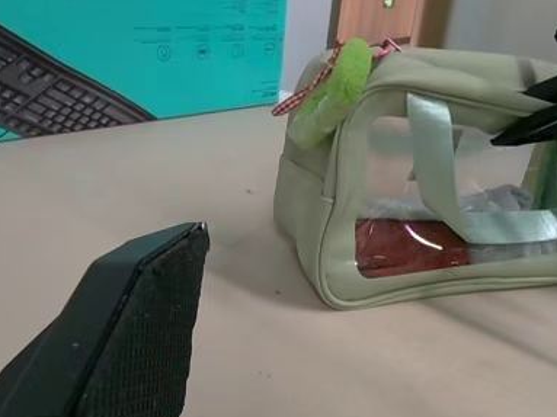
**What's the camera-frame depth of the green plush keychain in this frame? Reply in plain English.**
It's 32.6 centimeters away.

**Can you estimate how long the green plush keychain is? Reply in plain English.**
Estimated 7.3 centimeters.

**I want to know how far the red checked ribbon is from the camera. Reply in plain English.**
Roughly 35.8 centimeters from the viewpoint.

